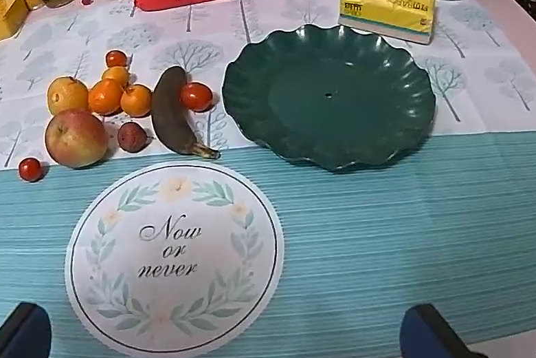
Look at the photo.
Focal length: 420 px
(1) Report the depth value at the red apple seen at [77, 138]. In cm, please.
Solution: 41.2 cm or so.
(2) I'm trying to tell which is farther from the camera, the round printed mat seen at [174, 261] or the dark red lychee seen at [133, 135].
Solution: The dark red lychee.
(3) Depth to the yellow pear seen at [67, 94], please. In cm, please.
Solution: It's 47.2 cm away.
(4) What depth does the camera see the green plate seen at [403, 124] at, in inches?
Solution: Roughly 16.4 in.
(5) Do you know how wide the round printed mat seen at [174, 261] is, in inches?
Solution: roughly 8.1 in
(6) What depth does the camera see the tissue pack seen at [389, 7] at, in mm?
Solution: That's 508 mm.
